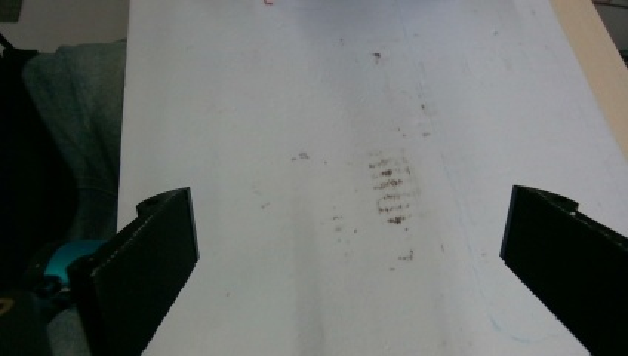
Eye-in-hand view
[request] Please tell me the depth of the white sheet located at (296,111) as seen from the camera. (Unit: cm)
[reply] 31.7 centimeters
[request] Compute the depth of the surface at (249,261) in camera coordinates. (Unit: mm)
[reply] 267 millimeters
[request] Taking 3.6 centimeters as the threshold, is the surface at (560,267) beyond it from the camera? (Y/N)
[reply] Y
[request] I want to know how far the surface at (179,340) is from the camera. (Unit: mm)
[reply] 243 millimeters
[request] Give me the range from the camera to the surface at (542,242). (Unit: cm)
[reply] 8.2 centimeters
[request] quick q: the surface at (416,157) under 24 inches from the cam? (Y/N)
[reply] Y
